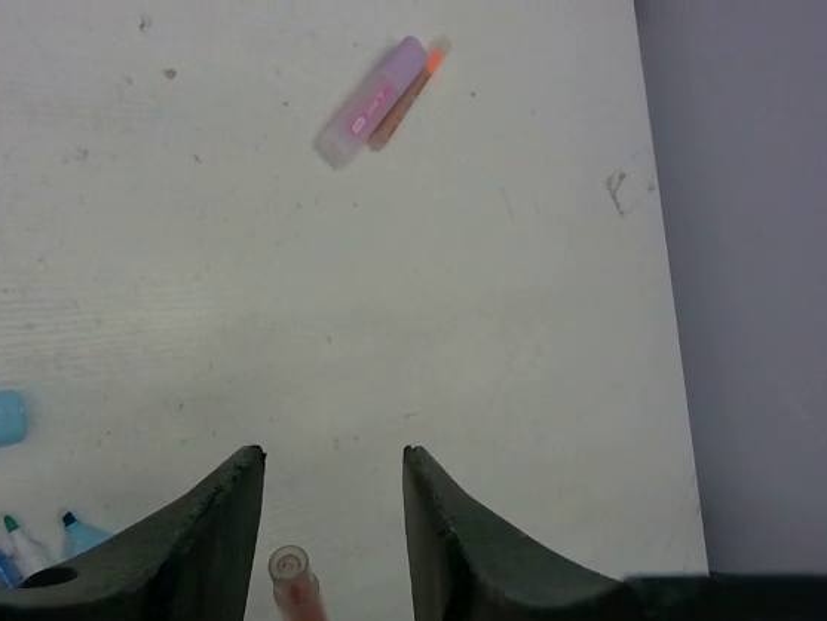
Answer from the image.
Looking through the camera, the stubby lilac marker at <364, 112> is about 37.4 cm away.
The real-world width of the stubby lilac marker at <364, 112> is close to 2.3 cm.
